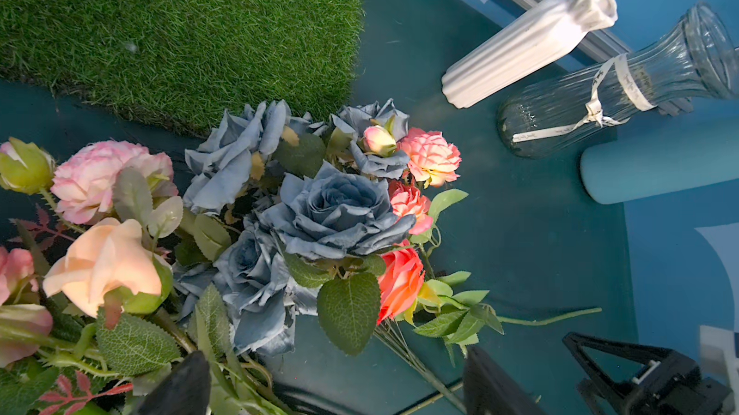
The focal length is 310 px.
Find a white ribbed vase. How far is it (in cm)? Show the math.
Position in the image: (552, 26)
Edge pixels: (514, 21), (543, 66)
Apparent size = sqrt((543 - 514)^2 + (66 - 21)^2) = 54 px
Physical size ≈ 5.5 cm
Depth = focal length * physical size / apparent size = 310 * 5.5 / 54 = 31.6 cm
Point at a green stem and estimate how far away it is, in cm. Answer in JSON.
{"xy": [589, 311], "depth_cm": 48.1}
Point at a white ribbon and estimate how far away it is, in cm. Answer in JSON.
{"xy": [626, 80], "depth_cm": 33.6}
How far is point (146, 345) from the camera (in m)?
0.173
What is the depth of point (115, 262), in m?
0.164
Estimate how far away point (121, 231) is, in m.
0.171
